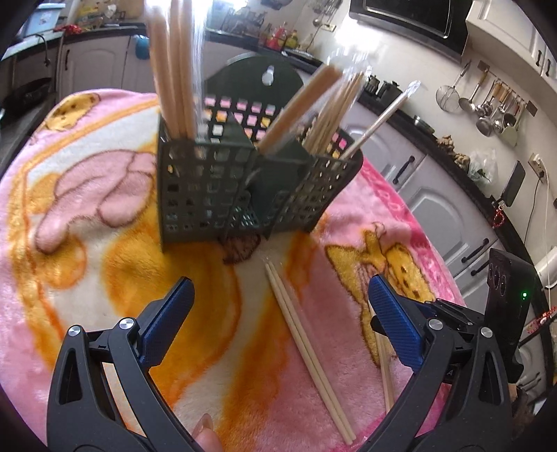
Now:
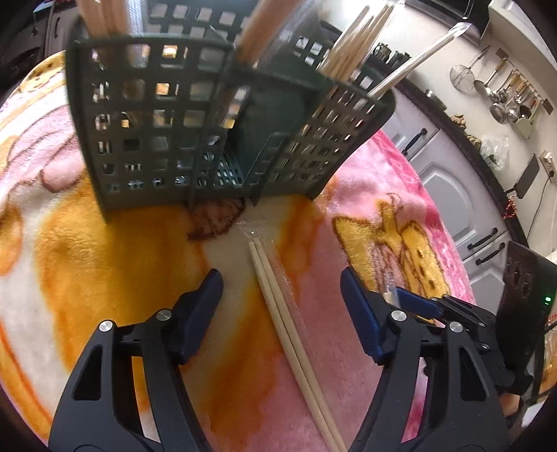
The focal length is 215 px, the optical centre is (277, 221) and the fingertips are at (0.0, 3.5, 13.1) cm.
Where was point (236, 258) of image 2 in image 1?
[257, 275]
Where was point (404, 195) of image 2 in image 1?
[388, 222]
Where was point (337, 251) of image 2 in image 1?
[329, 270]
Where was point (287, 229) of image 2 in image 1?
[291, 255]
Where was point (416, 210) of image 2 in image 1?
[400, 233]
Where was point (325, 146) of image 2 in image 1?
[315, 195]
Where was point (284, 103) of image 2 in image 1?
[284, 171]
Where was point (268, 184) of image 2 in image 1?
[276, 224]
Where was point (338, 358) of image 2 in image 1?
[333, 345]
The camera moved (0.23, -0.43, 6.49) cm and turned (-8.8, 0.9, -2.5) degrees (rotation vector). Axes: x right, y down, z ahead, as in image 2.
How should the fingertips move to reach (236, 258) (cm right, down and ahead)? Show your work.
Match in image 1: (257, 275)
Lens distortion: small
With the camera's turn undone = (257, 275) rotated by (8.8, -0.9, 2.5) degrees = (253, 240)
Disparity in y = 240 - 258 = -18 px
Pixels from centre = 240 - 221 = 19 px
Depth = (focal length × move down - pixels from centre × move ahead) / disparity = (215 × (-0.43) - 19 × 6.49) / (-18) = (-92.45 - 123.31) / (-18) = -215.76 / (-18) = 12.0 cm
Right of the camera = (x - centre x) × depth / focal length = (236 - 277) × 12.0 / 215 = -2.3 cm
Down from the camera = (y - centre y) × depth / focal length = (258 - 221) × 12.0 / 215 = 2.1 cm
Offset = (right, down, depth) - fingertips = (-2.3, 2.1, 12.0) - (0.0, 3.5, 13.1) = (-2.3, -1.4, -1.1) cm
Between the fingers? maybe
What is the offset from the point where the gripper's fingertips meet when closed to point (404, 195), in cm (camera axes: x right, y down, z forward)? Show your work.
Match in image 1: (388, 222)
Lens distortion: too large to triangulate
Depth ≈ 26.9 cm
Right of the camera ≈ 18.2 cm
Down from the camera ≈ -3.7 cm
Offset = (right, down, depth) - fingertips = (18.2, -3.7, 26.9) - (0.0, 3.5, 13.1) = (18.2, -7.2, 13.8) cm
Between the fingers? no
